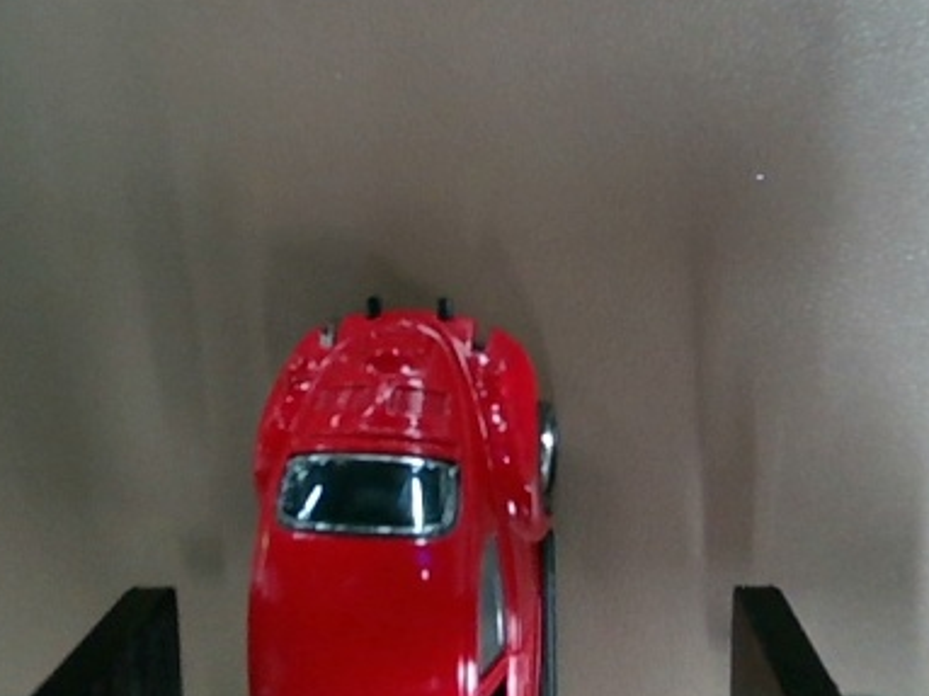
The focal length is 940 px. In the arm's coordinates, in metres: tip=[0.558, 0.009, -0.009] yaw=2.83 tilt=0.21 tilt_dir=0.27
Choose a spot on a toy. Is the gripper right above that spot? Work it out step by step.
Toy: at (394, 595)
Spot straight below the gripper: (457, 605)
Offset right in the picture ≈ 0.002 m
Offset up in the picture ≈ 0.024 m
Picture right, in the arm's axes = (cos(yaw), sin(yaw)) = (cos(2.83), sin(2.83)) = (-0.952, 0.307)
Picture up, in the arm's axes = (-sin(yaw), cos(yaw)) = (-0.307, -0.952)
Move = offset right × picture right + offset up × picture up = 0.002 × (-0.952, 0.307) + 0.024 × (-0.307, -0.952) = (-0.009, -0.022) m
New position = tip + move = (0.558, 0.009) + (-0.009, -0.022) = (0.549, -0.013) m
Length of the move = √((-0.009)² + (-0.022)²) = 0.024 m
Lined up (within 0.02 m)? 0.024 ≥ 0.02, so no
